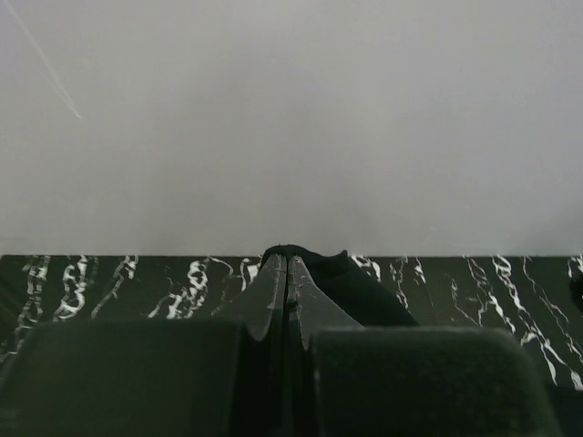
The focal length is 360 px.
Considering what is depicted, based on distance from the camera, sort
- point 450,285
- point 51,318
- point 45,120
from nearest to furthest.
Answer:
point 45,120 < point 51,318 < point 450,285

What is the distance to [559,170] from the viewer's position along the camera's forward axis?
0.41 m

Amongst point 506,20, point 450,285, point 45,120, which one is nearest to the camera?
point 506,20

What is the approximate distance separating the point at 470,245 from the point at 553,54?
29.0 cm

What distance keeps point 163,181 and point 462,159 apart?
32.8 centimetres

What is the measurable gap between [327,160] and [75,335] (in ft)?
1.16

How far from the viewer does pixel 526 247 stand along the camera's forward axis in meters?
0.54

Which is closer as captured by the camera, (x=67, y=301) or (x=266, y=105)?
(x=266, y=105)

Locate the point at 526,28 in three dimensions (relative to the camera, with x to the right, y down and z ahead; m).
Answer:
(0.186, -0.153, 0.279)

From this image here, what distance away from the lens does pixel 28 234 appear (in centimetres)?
45.2

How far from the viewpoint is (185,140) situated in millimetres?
346

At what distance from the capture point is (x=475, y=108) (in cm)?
33.5

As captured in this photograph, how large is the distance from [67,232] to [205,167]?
22.3 centimetres

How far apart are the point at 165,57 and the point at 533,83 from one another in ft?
1.05

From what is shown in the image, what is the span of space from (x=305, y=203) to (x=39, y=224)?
331 mm

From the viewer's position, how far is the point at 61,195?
0.40 meters

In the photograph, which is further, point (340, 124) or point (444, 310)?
point (444, 310)

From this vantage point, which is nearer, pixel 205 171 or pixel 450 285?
pixel 205 171

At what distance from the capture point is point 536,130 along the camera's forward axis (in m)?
0.36

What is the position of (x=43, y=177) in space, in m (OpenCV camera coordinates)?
(-0.267, -0.047, 0.375)

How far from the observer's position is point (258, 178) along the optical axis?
0.39 meters

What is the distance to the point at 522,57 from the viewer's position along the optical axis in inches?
11.71

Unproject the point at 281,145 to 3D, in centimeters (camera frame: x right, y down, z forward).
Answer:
(-1.2, -7.7, 35.8)
